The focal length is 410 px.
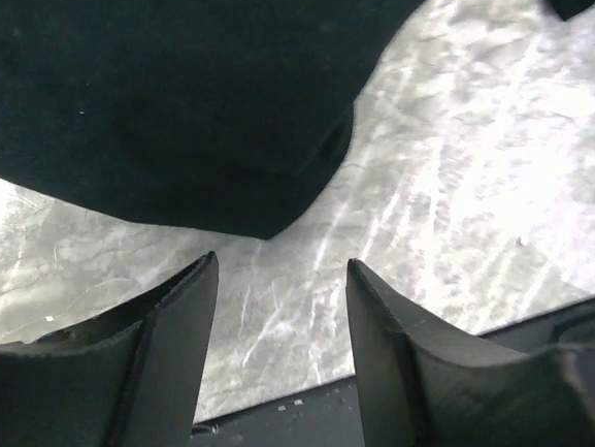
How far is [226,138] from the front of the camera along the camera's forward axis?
166mm

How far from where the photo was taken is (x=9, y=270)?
6.14 inches

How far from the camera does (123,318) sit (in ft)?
0.286

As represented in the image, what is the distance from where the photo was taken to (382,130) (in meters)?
0.208

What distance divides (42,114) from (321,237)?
0.442 ft

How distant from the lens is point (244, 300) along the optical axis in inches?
8.17

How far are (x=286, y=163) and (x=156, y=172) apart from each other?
0.185 ft

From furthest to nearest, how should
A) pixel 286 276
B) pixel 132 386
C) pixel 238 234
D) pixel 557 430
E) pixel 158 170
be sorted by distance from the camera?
pixel 286 276
pixel 238 234
pixel 158 170
pixel 132 386
pixel 557 430

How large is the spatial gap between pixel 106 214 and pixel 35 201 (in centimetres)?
2.5

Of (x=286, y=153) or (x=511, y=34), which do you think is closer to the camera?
(x=286, y=153)

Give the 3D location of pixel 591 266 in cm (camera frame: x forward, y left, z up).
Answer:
(35.0, -25.8, -3.8)

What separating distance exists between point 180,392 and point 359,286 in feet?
0.192

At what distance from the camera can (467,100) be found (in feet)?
0.745

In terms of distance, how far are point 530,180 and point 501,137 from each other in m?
0.048

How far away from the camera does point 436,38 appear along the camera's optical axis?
20.4cm

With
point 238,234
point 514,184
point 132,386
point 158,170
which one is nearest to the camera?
point 132,386

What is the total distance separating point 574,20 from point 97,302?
0.309m

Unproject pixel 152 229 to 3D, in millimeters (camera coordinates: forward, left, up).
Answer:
(175, 63, -3)

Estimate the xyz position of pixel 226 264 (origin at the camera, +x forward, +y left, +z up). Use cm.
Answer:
(19.6, 3.4, -2.0)

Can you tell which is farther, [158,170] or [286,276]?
[286,276]

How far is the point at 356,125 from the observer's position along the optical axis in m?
0.201

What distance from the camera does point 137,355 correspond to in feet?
0.257

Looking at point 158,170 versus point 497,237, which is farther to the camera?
point 497,237
